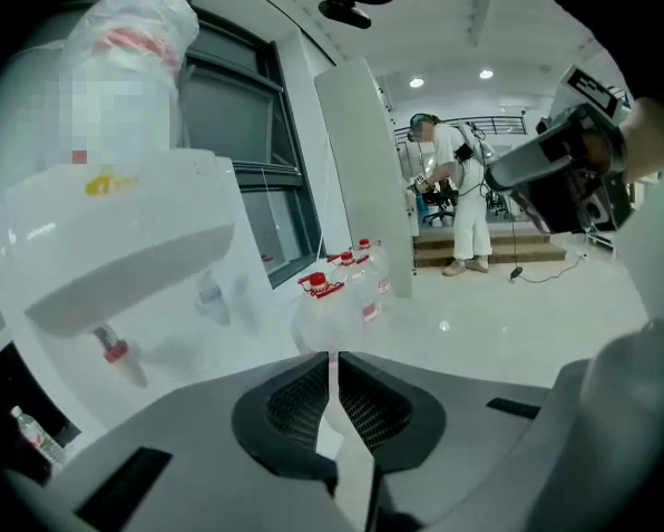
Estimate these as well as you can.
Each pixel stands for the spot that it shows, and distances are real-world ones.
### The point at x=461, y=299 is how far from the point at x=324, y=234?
121.1 centimetres.

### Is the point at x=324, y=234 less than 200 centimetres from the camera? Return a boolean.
True

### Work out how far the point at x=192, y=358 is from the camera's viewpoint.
16.2 centimetres.

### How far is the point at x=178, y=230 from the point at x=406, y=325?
113.2 centimetres.

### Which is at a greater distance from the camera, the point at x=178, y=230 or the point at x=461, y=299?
The point at x=461, y=299.

